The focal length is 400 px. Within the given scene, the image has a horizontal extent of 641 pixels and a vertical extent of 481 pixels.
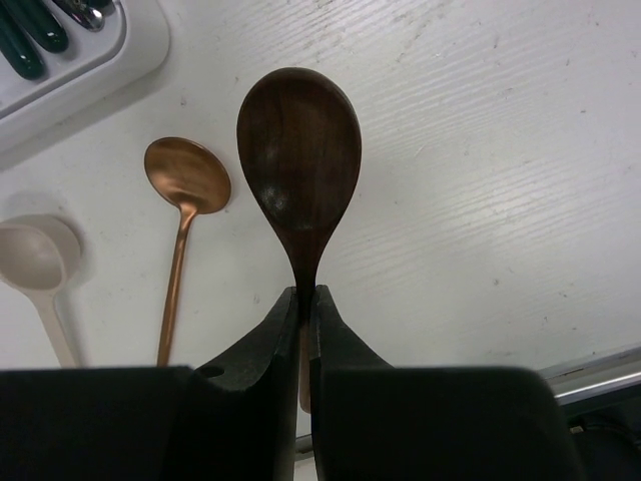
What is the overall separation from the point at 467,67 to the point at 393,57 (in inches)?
1.51

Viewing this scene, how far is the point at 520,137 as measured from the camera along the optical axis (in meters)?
0.212

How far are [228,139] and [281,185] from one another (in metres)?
0.114

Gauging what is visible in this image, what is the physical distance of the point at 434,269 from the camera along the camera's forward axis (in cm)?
24.1

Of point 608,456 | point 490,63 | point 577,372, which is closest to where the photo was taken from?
point 490,63

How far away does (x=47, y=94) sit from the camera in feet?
0.593

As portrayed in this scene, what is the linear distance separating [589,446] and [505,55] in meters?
0.234

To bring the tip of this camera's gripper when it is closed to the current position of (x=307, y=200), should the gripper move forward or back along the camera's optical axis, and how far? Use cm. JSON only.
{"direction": "back", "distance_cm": 2.7}

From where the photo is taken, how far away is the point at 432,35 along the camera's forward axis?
0.648 feet

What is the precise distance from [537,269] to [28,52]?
11.94 inches

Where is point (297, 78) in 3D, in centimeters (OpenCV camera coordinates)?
(-0.7, -4.6, 11.0)

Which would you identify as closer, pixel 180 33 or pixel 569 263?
pixel 180 33

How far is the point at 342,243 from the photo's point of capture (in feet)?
0.782

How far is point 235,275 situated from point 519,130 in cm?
18.3

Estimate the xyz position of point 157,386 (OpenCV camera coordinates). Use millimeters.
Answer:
(-14, 12, 33)

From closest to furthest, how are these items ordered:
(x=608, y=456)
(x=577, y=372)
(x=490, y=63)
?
1. (x=490, y=63)
2. (x=608, y=456)
3. (x=577, y=372)

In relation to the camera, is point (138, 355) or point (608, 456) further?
point (138, 355)

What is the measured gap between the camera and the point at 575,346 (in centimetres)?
25.5

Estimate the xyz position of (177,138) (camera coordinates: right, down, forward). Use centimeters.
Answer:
(-7.4, -5.4, 20.2)

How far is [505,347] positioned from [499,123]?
0.467 feet

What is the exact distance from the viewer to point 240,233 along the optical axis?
9.44 inches

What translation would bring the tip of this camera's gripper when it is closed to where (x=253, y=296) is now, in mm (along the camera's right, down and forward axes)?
(-39, 15, 105)

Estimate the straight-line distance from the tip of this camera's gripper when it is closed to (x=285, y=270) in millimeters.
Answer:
99

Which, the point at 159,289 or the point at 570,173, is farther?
the point at 159,289

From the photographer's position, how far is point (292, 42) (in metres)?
0.202

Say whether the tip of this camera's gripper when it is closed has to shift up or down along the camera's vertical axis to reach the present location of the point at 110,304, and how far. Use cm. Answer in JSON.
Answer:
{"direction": "down", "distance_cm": 2.1}

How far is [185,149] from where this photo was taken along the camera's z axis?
0.204 metres
